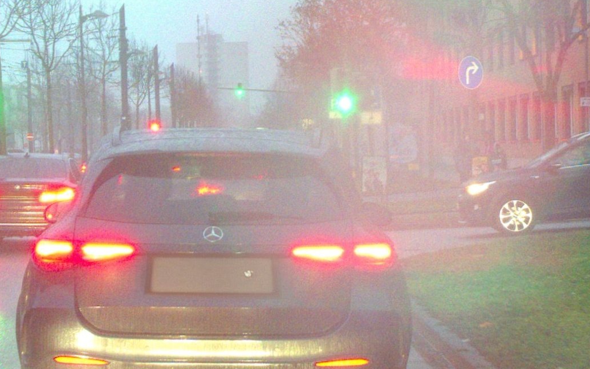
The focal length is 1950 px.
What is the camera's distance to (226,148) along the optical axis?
8.41m

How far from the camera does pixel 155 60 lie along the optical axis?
838 cm

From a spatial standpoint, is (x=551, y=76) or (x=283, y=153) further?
(x=551, y=76)

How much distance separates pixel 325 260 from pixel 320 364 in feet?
1.47

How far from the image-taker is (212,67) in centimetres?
839

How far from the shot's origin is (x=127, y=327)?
27.6ft

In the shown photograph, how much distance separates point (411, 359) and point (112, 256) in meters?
1.37

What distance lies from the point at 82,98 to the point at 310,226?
3.68ft

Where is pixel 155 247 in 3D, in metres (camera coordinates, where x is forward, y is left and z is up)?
(8.40, 0.60, -0.27)

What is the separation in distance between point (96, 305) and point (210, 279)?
503 mm

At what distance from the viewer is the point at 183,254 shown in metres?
8.39

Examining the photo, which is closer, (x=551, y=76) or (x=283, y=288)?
(x=283, y=288)

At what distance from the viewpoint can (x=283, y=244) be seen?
27.6 feet

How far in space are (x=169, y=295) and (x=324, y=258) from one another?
2.25ft

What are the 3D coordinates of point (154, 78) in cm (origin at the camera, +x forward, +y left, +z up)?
(835, 60, 45)

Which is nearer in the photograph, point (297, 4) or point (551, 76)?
point (297, 4)

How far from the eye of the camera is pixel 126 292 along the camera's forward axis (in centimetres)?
838

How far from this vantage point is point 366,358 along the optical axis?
27.1 ft

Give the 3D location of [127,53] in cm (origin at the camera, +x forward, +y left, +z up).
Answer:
(844, 73, 56)

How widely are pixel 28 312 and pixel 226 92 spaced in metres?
1.26

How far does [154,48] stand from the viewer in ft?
27.5
